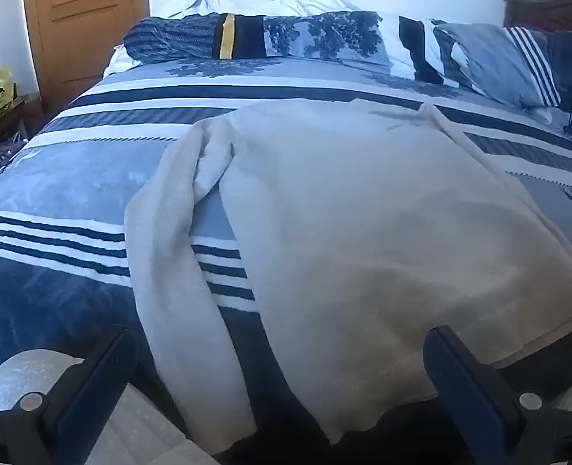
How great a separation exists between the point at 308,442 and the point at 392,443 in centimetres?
8.1

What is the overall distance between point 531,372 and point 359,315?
8.47 inches

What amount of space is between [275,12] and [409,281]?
1296mm

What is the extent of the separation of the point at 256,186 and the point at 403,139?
0.928 feet

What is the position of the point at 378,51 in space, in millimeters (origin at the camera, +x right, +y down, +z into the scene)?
(308, -598, 988)

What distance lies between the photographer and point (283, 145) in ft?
1.730

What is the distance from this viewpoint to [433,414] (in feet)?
0.911

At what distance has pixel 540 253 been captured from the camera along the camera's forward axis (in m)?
0.337

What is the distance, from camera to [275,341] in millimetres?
289

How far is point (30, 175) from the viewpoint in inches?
19.13

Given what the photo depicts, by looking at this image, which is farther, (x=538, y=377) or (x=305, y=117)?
(x=305, y=117)

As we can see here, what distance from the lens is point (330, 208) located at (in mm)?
413

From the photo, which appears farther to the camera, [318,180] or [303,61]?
[303,61]

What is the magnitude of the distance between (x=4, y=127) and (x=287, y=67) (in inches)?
54.85

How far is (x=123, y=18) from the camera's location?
5.589 feet

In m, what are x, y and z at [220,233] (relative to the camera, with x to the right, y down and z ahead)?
(-0.075, 0.001, 0.388)

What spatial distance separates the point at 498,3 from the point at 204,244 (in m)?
2.440

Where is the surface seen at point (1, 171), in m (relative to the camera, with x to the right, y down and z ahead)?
(-0.594, -0.125, 0.523)

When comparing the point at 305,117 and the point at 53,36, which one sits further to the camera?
the point at 53,36

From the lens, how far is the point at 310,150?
519 mm

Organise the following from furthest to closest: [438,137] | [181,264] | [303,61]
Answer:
[303,61]
[438,137]
[181,264]

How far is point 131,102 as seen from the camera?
2.464ft

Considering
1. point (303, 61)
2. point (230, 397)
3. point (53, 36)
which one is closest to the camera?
point (230, 397)
